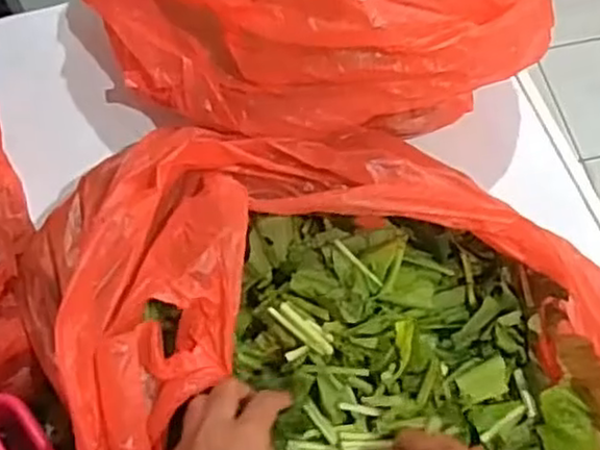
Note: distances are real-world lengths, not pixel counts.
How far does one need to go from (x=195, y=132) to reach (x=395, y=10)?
16.9 centimetres

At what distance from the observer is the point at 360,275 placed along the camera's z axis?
0.522 meters

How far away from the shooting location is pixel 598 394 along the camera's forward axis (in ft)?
1.652

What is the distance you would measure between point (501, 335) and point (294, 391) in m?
0.155

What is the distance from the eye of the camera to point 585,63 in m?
1.731

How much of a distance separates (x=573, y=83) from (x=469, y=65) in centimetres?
135.2

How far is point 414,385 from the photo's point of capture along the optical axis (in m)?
0.505

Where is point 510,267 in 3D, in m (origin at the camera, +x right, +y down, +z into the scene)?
(0.158, 0.031, 0.543)

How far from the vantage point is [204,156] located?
52.6cm

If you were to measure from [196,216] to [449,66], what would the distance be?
20.4 centimetres

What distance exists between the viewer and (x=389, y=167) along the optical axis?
1.735ft

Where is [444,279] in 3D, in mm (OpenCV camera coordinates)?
(108, 40, 543)

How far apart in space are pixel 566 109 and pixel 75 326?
1.506 meters

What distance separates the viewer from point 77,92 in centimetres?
66.1

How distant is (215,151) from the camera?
52.7 centimetres

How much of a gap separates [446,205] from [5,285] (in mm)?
318

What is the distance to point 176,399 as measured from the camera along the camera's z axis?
0.475 m

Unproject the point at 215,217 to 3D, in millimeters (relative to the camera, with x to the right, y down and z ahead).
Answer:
(-57, -6, 496)
